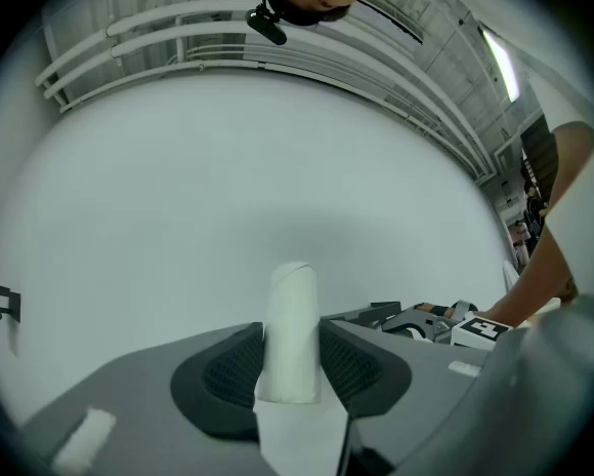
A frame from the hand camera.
Hey, which is nearer the camera, the tube at 294,333 or the spot at 295,162?
The tube at 294,333.
Range to the spot at 298,158? No need to be exact.
18 inches.
distance the tube at 294,333 and the spot at 243,256
No need to be exact.
9 inches.
Tell me which of the spot at 197,115 and the spot at 189,220 is more distant from the lens.
The spot at 197,115.
Can you tell me whether the spot at 353,108 or the spot at 243,256 is closer to the camera?
The spot at 243,256.
